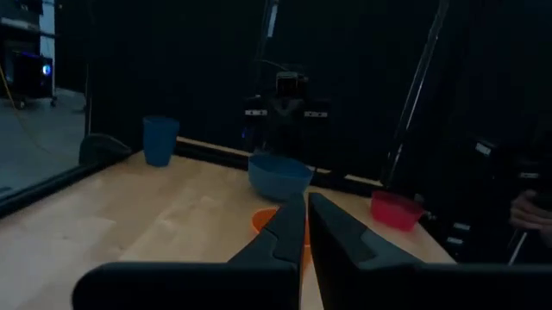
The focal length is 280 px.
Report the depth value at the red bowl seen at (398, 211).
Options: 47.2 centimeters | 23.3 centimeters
47.2 centimeters
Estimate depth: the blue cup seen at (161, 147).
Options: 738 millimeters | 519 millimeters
519 millimeters
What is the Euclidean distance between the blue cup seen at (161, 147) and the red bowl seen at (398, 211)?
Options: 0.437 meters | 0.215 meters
0.437 meters
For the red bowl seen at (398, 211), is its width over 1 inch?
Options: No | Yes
Yes
